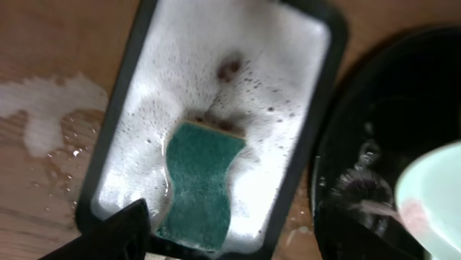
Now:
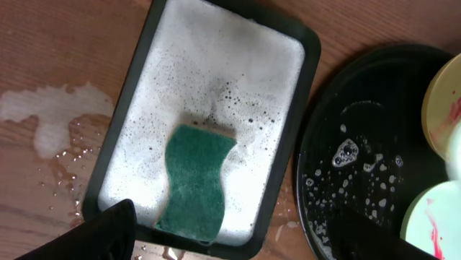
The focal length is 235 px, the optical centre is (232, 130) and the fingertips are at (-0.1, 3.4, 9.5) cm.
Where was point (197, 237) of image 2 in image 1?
[201, 247]
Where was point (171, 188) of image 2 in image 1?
[173, 191]
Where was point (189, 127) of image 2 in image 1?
[192, 126]
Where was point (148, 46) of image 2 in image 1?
[145, 26]
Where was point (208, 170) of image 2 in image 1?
[213, 175]
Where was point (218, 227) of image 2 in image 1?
[224, 236]
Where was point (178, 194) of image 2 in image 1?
[181, 200]
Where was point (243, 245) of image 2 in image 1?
[252, 254]
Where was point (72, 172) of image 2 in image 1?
[66, 171]
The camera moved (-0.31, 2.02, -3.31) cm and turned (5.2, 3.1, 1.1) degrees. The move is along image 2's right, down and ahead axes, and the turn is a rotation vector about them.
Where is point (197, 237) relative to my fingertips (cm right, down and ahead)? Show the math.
In image 1: (201, 247)
Lens distortion: small
Without the rotation = (201, 247) rotated by (-5.2, -3.1, -1.1) degrees = (189, 277)
Disparity in y = 277 - 237 = 40 px
Pixels from centre = 277 - 130 = 147 px
Depth = (focal length × move down - pixels from centre × move ahead) / disparity = (235 × 2.02 - 147 × (-3.31)) / 40 = (474.7 - (-486.57)) / 40 = 961.27 / 40 = 24.0 cm
Right of the camera ≈ -3.5 cm
Down from the camera ≈ 11.1 cm
From the fingertips = (right, down, depth) - fingertips = (-3.5, 11.1, 24.0) - (-0.1, 3.4, 9.5) = (-3.4, 7.7, 14.5) cm
Would closing now pinch that exact spot? no
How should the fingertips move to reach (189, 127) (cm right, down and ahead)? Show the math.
In image 1: (192, 126)
Lens distortion: small
Without the rotation = (192, 126) rotated by (-5.2, -3.1, -1.1) degrees = (179, 148)
Disparity in y = 148 - 127 = 21 px
Pixels from centre = 148 - 130 = 18 px
Depth = (focal length × move down - pixels from centre × move ahead) / disparity = (235 × 2.02 - 18 × (-3.31)) / 21 = (474.7 - (-59.58)) / 21 = 534.28 / 21 = 25.4 cm
Right of the camera = (x - centre x) × depth / focal length = (189 - 232) × 25.4 / 235 = -4.6 cm
Down from the camera = (y - centre y) × depth / focal length = (127 - 130) × 25.4 / 235 = -0.3 cm
From the fingertips = (right, down, depth) - fingertips = (-4.6, -0.3, 25.4) - (-0.1, 3.4, 9.5) = (-4.5, -3.7, 15.9) cm
Would closing now pinch that exact spot? no
